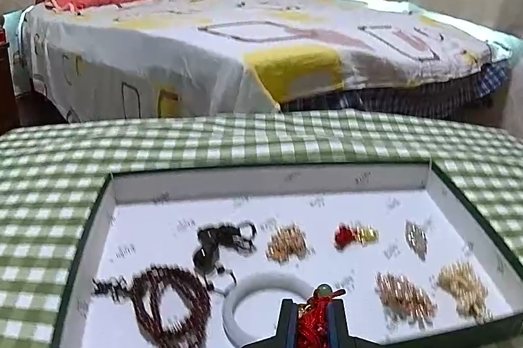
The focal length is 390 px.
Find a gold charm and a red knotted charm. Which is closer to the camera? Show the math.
Gold charm: at (404, 300), depth ≈ 27.2 cm
Red knotted charm: at (310, 337), depth ≈ 12.8 cm
Comparison: 12.8 < 27.2
Answer: red knotted charm
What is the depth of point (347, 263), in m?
0.31
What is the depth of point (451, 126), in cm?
64.9
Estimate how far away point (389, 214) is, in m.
0.37
